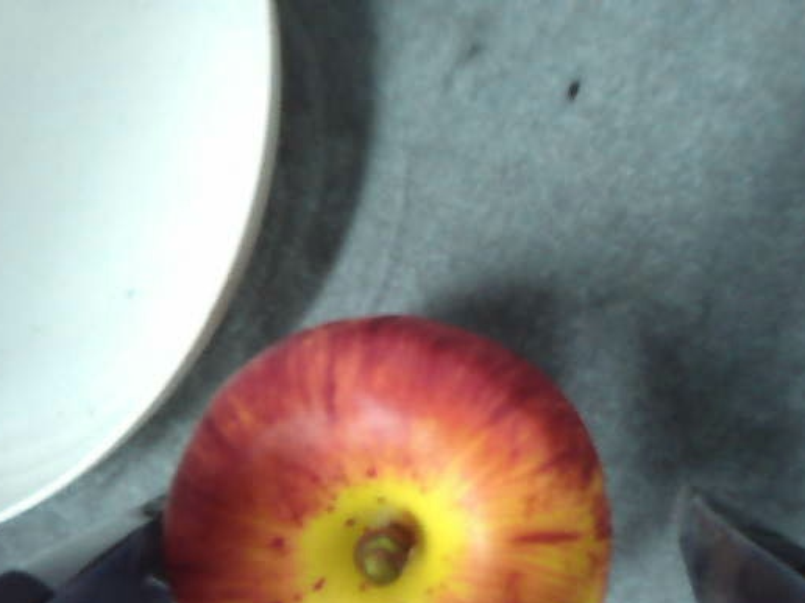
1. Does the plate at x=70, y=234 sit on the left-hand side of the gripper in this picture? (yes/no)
yes
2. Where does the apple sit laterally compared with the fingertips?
left by 0.7cm
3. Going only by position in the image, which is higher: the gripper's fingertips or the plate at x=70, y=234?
the plate at x=70, y=234
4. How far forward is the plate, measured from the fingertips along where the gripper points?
6.5cm
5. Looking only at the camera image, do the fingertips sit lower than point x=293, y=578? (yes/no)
no
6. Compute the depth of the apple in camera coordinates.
9.9cm
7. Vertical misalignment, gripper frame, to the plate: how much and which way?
up by 4.0cm
